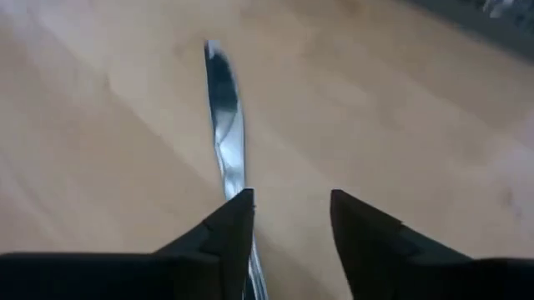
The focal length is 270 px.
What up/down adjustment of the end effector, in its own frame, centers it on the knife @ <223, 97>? Up: 27 mm.
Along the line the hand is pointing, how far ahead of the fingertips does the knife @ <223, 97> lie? Roughly 78 mm.
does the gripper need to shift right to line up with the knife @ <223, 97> No.
